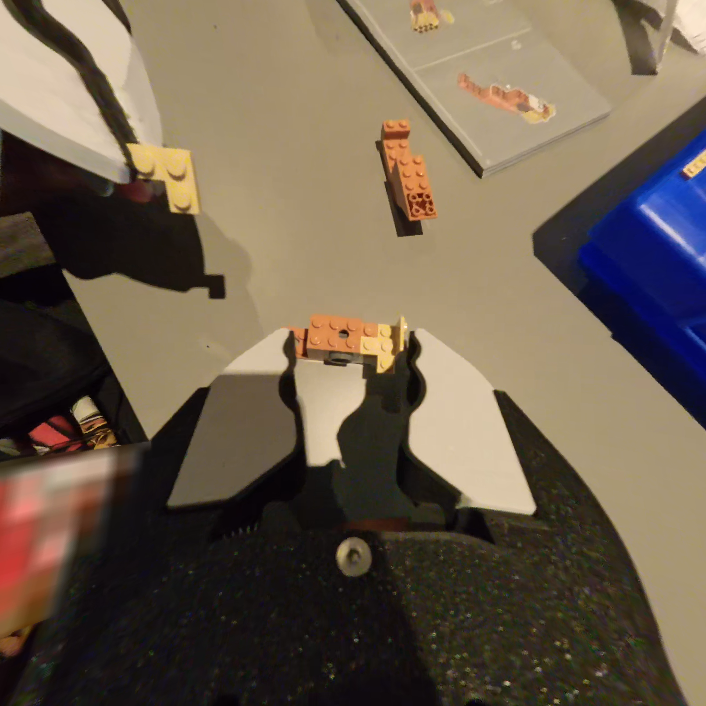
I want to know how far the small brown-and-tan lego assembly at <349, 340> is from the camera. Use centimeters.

Maybe 13.3 centimeters.

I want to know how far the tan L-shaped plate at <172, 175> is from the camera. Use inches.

Depth: 3.3 inches.

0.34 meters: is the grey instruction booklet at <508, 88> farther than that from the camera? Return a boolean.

false

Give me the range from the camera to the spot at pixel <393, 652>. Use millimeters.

40 millimeters.

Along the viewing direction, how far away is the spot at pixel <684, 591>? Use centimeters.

Around 14.2 centimeters.

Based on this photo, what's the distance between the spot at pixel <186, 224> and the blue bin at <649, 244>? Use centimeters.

23.4 centimeters or so.

